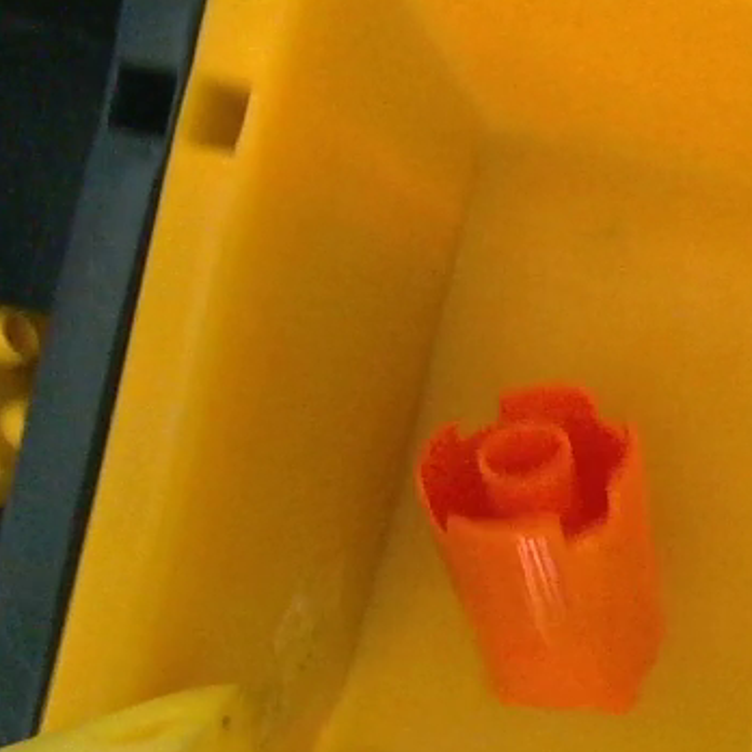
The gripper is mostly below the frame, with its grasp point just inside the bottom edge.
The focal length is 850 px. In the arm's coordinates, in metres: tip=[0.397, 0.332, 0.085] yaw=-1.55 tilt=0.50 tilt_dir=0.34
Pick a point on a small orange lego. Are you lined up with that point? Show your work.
Small orange lego: pixel (539, 567)
Where the gripper would land: (541, 644)
Offset right in the picture ≈ 0.002 m
Offset up in the picture ≈ 0.014 m
Picture right, in the arm's axes = (cos(yaw), sin(yaw)) = (cos(-1.55), sin(-1.55)) = (0.021, -1.000)
Picture up, in the arm's axes = (-sin(yaw), cos(yaw)) = (1.000, 0.021)
Move = offset right × picture right + offset up × picture up = 0.002 × (0.021, -1.000) + 0.014 × (1.000, 0.021) = (0.014, -0.002) m
Target = tip + move = (0.397, 0.332) + (0.014, -0.002) = (0.411, 0.330) m
Distance to move = √(0.014² + (-0.002)²) = 0.014 m
Lined up (within 0.02 m)? 0.014 < 0.02, so yes
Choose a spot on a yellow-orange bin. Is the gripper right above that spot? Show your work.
Yellow-orange bin: pixel (740, 167)
Where the gripper would land: (541, 644)
Offset right in the picture ≈ 0.032 m
Offset up in the picture ≈ 0.072 m
Picture right, in the arm's axes = (cos(yaw), sin(yaw)) = (cos(-1.55), sin(-1.55)) = (0.021, -1.000)
Picture up, in the arm's axes = (-sin(yaw), cos(yaw)) = (1.000, 0.021)
Move = offset right × picture right + offset up × picture up = 0.032 × (0.021, -1.000) + 0.072 × (1.000, 0.021) = (0.073, -0.030) m
Target = tip + move = (0.397, 0.332) + (0.073, -0.030) = (0.470, 0.302) m
Distance to move = √(0.073² + (-0.030)²) = 0.079 m
Lined up (within 0.02 m)? 0.079 ≥ 0.02, so no
